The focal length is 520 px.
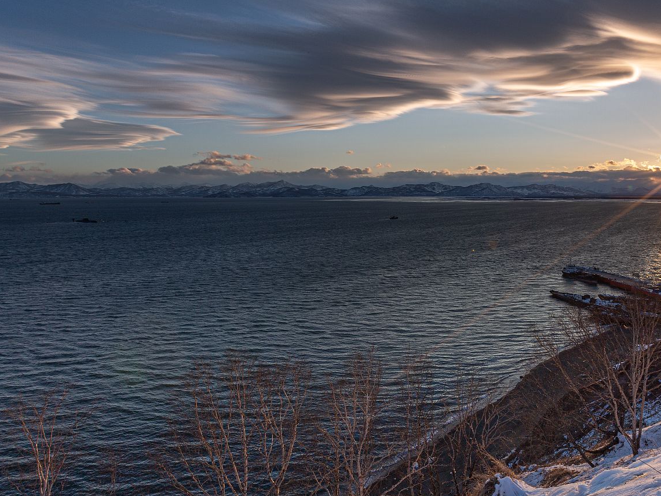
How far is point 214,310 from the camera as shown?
184 ft

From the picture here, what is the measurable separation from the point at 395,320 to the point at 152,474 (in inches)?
1132

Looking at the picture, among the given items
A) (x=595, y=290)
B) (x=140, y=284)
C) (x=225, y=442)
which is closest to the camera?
(x=225, y=442)

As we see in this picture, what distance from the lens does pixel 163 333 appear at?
48056mm

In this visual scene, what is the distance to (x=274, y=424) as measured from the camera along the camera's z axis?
2144cm

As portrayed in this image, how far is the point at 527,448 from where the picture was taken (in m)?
24.2

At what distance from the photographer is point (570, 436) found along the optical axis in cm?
2188

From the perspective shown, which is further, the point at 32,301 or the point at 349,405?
the point at 32,301

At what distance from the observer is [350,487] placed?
47.9ft

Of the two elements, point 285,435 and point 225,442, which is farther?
point 285,435

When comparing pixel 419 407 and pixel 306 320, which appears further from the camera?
pixel 306 320

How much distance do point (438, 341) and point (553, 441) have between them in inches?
759

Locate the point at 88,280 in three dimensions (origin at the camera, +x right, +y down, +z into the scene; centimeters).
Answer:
(-3201, 476, 7722)

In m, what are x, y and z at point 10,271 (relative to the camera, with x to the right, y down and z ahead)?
(-47.02, 3.90, 87.34)

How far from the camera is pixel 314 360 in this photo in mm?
38395

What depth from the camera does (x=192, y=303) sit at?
59968mm

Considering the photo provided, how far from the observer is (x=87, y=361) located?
4124 cm

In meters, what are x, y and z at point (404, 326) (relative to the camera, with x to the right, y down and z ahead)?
(6.96, 7.38, 47.65)

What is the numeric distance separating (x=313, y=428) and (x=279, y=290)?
1597 inches

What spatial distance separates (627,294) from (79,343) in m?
53.9

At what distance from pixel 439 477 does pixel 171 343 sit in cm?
2778

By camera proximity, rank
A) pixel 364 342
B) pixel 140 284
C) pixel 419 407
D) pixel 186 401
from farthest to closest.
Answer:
pixel 140 284, pixel 364 342, pixel 186 401, pixel 419 407

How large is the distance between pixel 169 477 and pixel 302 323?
25051 millimetres
